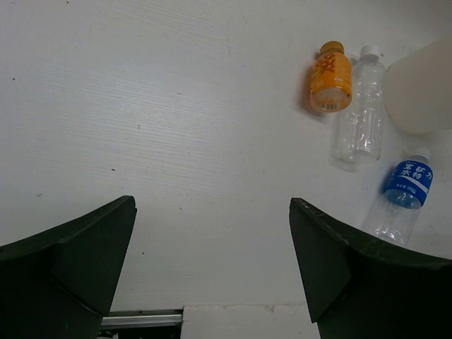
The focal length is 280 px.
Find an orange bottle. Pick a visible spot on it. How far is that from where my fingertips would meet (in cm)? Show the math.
Where the fingertips would meet: pixel (210, 203), depth ~ 14.9 cm
Orange bottle: pixel (332, 72), depth ~ 42.1 cm
Ahead = object depth - fingertip depth = 42.1 - 14.9 = 27.2 cm
Right of the fingertips ~ 17.6 cm
Down from the fingertips ~ -16.9 cm
Straight-line distance = sqrt(ahead**2 + right**2 + down**2) = sqrt(27.2**2 + 17.6**2 + (-16.9)**2) = 36.5 cm
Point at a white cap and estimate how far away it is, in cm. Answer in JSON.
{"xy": [371, 49], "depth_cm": 48.4}
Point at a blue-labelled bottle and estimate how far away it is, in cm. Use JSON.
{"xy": [394, 212], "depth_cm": 51.3}
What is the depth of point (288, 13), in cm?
47.4
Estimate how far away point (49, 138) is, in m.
0.326
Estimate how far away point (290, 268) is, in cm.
44.1
